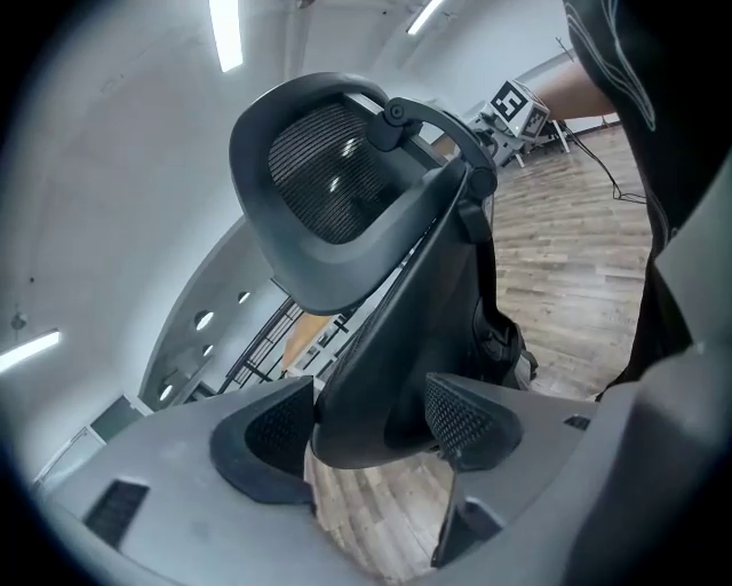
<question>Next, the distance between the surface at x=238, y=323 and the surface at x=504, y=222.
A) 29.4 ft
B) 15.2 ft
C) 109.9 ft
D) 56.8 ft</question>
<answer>A</answer>
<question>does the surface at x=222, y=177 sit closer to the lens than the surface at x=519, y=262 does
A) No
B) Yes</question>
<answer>A</answer>
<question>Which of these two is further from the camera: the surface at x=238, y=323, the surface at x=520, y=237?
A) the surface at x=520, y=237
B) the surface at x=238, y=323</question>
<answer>B</answer>
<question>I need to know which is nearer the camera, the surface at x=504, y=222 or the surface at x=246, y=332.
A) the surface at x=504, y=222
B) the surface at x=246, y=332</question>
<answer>A</answer>
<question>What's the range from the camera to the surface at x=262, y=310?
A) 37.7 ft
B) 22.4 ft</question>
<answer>B</answer>
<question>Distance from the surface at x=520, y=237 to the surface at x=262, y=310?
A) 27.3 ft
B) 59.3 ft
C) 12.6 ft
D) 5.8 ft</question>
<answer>A</answer>
